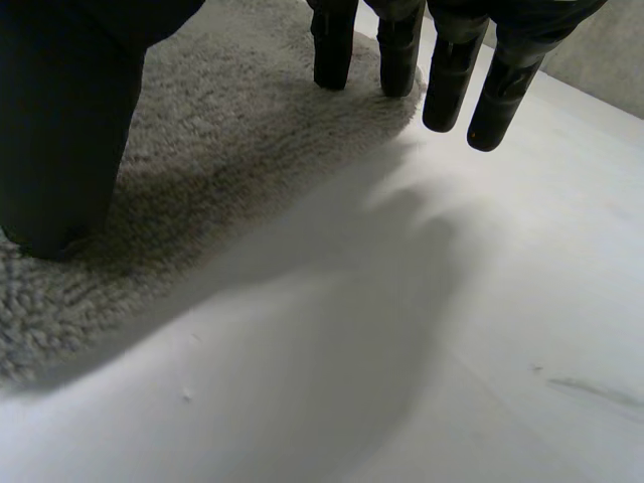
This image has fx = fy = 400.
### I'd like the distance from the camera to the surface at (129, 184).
Approximately 14.6 cm.

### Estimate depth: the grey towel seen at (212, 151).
Approximately 14.3 cm.

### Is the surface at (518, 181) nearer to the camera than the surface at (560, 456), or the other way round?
The surface at (560, 456).

